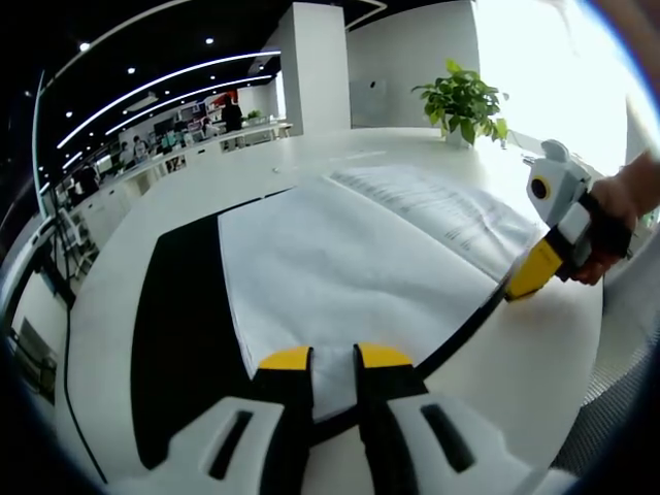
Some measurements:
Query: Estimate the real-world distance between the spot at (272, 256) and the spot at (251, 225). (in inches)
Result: The distance from the spot at (272, 256) to the spot at (251, 225) is 3.1 inches.
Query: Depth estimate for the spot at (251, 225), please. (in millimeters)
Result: In this image, the depth of the spot at (251, 225) is roughly 255 millimeters.
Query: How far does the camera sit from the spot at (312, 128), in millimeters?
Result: The distance from the camera to the spot at (312, 128) is 2542 millimeters.
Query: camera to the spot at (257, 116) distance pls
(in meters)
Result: The range from the camera to the spot at (257, 116) is 4.200 meters.
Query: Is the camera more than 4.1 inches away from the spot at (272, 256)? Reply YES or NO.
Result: YES.
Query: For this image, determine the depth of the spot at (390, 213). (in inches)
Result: The camera is separated from the spot at (390, 213) by 9.2 inches.
